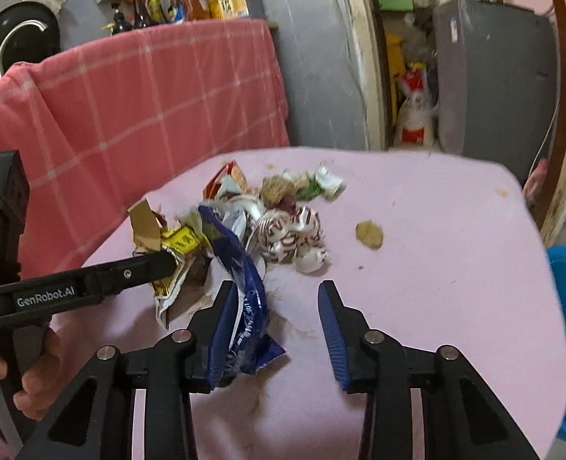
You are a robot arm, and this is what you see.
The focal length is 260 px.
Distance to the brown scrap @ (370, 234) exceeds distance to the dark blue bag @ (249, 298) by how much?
roughly 7 centimeters
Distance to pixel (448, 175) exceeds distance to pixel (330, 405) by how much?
roughly 12 centimeters
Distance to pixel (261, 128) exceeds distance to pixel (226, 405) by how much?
roughly 46 centimeters
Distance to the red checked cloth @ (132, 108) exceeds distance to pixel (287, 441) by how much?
roughly 19 centimeters
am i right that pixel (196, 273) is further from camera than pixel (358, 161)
no
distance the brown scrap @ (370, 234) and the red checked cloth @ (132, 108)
roughly 33 centimeters
